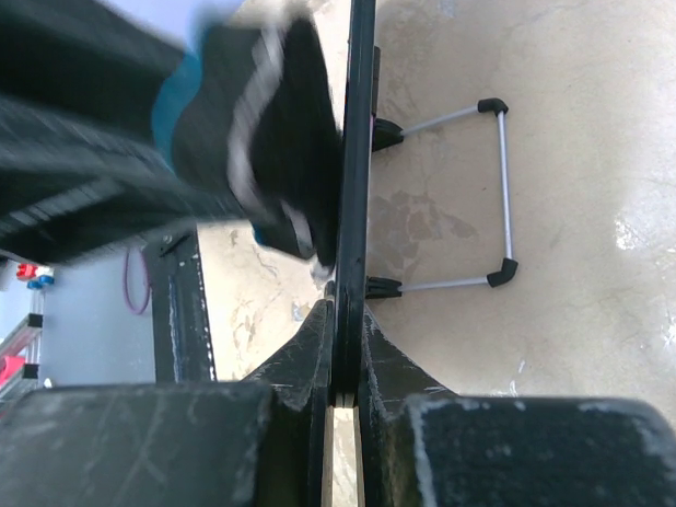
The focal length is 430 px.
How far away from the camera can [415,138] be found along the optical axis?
15.86 inches

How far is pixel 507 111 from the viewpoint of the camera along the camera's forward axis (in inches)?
13.70

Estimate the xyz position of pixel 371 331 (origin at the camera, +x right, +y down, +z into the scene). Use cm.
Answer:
(0.9, 2.0, 11.3)

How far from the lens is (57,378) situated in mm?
777

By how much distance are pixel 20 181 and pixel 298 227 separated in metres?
0.064

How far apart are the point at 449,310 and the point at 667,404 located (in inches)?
5.83

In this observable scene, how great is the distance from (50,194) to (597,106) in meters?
0.338

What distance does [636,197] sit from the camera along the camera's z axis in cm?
27.4

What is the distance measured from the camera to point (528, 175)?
32.4 centimetres

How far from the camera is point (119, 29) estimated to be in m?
0.092

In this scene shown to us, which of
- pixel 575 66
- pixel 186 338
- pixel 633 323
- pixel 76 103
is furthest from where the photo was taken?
pixel 186 338

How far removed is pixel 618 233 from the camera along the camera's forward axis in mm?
275

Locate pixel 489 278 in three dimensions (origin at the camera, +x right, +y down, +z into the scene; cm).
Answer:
(11.4, 1.9, 32.0)

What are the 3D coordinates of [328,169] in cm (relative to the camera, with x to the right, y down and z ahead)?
(-0.2, -2.2, 11.3)

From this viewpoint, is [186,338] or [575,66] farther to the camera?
[186,338]

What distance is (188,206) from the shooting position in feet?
0.334

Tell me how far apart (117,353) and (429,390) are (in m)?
0.691

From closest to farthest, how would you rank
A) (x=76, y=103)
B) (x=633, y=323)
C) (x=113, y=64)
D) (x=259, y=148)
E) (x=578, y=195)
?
(x=259, y=148) → (x=113, y=64) → (x=76, y=103) → (x=633, y=323) → (x=578, y=195)

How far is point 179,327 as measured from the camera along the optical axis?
1.862 ft

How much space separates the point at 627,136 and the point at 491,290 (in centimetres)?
13.9

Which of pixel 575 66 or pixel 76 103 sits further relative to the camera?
pixel 575 66

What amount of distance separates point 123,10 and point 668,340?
2.725ft
